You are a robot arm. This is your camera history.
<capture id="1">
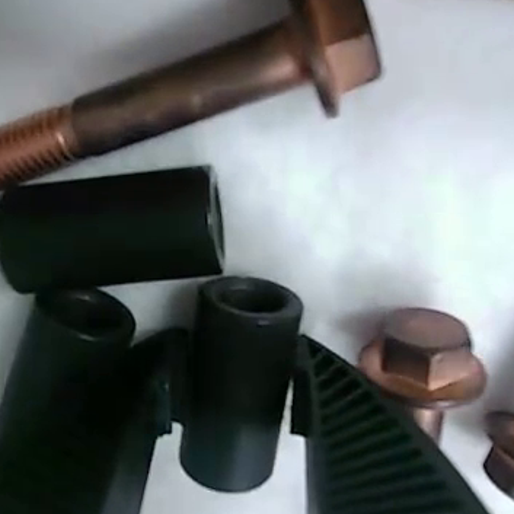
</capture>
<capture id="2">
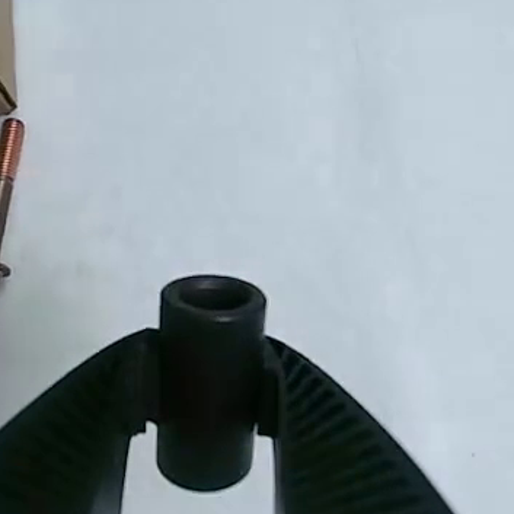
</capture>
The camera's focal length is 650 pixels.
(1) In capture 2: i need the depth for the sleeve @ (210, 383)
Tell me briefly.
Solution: Seen from the camera, the sleeve @ (210, 383) lies at a depth of 12.6 cm.
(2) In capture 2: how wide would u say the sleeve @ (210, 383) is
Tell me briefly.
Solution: Side to side, the width of the sleeve @ (210, 383) is about 2.1 cm.
